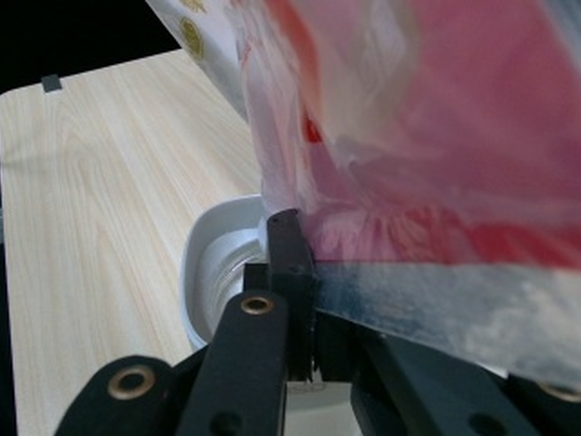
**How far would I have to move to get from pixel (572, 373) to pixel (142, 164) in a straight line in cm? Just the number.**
35.6

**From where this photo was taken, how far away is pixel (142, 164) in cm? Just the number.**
35.6

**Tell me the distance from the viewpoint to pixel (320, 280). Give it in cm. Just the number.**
8.4

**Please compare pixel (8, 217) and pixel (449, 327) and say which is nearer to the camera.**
pixel (449, 327)

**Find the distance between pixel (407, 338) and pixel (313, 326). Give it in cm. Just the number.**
2.0

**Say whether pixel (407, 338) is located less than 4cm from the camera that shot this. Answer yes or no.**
No

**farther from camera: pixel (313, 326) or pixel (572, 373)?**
pixel (313, 326)

